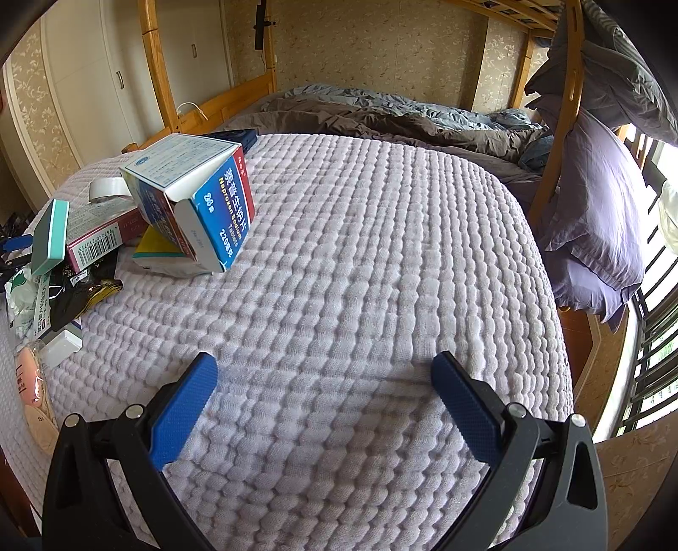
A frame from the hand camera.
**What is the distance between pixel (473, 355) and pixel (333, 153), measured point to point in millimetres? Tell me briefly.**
As the crow flies, pixel (473, 355) to pixel (333, 153) is 201 mm.

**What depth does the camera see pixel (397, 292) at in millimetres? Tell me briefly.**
Pixel (397, 292) has a depth from the camera of 133 mm.

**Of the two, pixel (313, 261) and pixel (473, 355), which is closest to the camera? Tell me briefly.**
Comparing pixel (313, 261) with pixel (473, 355), the nearer to the camera is pixel (473, 355).

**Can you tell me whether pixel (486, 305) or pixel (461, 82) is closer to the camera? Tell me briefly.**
From the camera's viewpoint, the closer of pixel (486, 305) and pixel (461, 82) is pixel (486, 305).

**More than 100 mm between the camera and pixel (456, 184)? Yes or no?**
Yes

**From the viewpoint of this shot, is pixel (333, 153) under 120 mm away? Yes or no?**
No

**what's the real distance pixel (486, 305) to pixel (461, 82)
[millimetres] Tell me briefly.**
The segment joining pixel (486, 305) and pixel (461, 82) has a length of 2385 mm.

